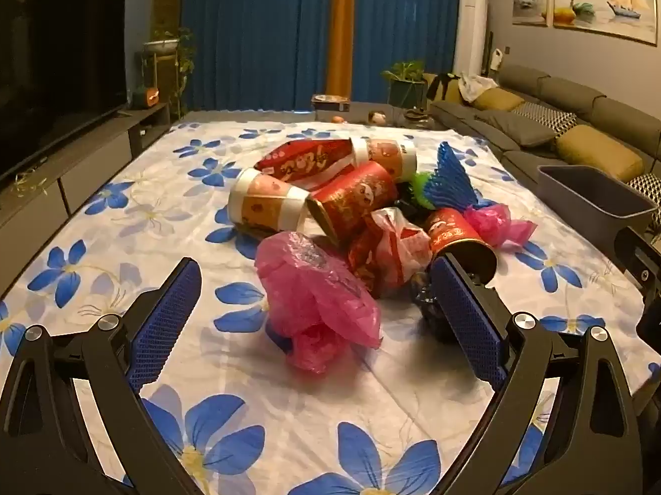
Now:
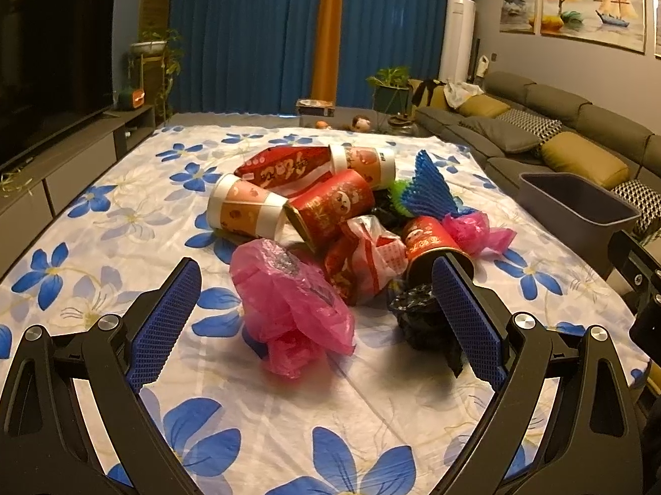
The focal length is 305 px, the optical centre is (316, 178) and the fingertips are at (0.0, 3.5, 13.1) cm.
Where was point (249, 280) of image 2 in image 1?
[274, 273]
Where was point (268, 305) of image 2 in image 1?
[293, 298]
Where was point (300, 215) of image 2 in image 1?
[323, 207]
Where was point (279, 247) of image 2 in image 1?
[306, 240]
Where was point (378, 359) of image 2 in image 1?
[403, 352]
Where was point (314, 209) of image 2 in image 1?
[338, 202]
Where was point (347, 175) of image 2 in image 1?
[369, 167]
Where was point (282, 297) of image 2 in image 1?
[308, 290]
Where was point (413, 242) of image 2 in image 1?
[436, 234]
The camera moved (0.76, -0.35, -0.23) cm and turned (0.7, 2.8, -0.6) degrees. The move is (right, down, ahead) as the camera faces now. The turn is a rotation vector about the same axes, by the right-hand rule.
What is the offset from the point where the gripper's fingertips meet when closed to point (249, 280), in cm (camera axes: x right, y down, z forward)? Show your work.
Same point in image 1: (274, 273)
Lens distortion: small
With the camera's turn undone = (274, 273) rotated by (-0.7, -2.8, 0.6) degrees = (257, 277)
Shift in x = 257 − 249 = 8 px, too small to triangulate
Depth by eye ≈ 21.5 cm
Right of the camera ≈ -5.0 cm
Down from the camera ≈ 7.6 cm
Offset = (right, down, depth) − fingertips = (-5.0, 7.6, 21.5) − (0.0, 3.5, 13.1) = (-5.0, 4.1, 8.4) cm
Would closing now pinch that exact spot? no
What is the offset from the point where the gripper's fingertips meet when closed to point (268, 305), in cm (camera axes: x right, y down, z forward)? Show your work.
Same point in image 1: (293, 298)
Lens distortion: small
With the camera's turn undone = (293, 298) rotated by (-0.7, -2.8, 0.6) degrees = (277, 303)
Shift in x = 277 − 268 = 9 px, too small to triangulate
Depth by eye ≈ 20.8 cm
Right of the camera ≈ -3.5 cm
Down from the camera ≈ 9.3 cm
Offset = (right, down, depth) − fingertips = (-3.5, 9.3, 20.8) − (0.0, 3.5, 13.1) = (-3.5, 5.8, 7.7) cm
Would closing now pinch that exact spot? no
